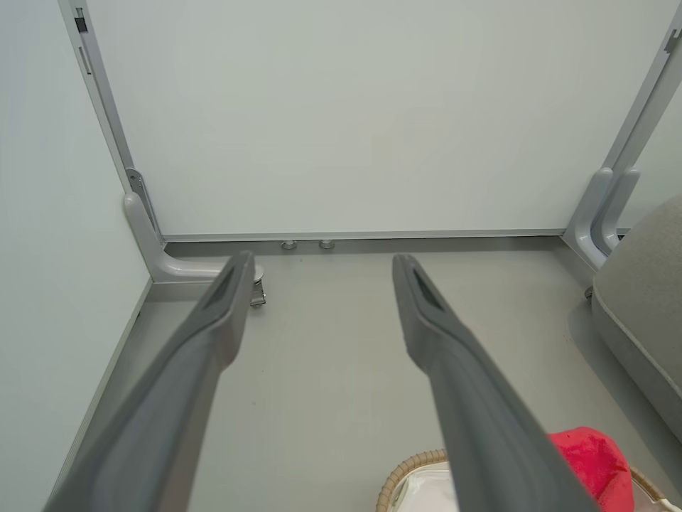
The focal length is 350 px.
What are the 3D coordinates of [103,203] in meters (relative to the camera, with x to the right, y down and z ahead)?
(-0.341, -0.076, 0.469)

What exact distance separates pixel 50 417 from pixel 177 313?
1.045 ft

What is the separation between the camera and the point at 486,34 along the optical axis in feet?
1.827

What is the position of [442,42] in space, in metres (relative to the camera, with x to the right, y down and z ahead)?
(0.164, -0.345, 0.555)

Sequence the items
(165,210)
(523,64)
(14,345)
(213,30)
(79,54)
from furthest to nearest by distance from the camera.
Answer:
(165,210)
(523,64)
(213,30)
(79,54)
(14,345)

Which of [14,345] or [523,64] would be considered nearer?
[14,345]

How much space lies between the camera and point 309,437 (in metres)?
0.520

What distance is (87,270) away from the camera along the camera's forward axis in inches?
17.06

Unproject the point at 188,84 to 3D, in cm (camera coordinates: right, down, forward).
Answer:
(-25.0, -28.4, 54.3)

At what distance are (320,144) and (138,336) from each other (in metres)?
0.497

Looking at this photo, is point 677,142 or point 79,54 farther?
point 677,142

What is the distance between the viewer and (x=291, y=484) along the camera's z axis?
0.472m

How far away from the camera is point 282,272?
0.780 m

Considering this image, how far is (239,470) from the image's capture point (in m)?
0.478

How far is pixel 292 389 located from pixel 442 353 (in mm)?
545

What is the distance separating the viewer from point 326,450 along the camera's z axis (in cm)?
50.9

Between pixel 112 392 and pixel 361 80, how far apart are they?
66.3 centimetres

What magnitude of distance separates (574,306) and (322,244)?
0.556 metres

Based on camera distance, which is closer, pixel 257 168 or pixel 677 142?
pixel 257 168

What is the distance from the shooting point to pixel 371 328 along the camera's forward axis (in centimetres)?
67.9

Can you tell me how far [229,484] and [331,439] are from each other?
154 millimetres

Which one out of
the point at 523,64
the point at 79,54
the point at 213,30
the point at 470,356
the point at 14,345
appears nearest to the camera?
the point at 470,356

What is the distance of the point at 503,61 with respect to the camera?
1.925 feet
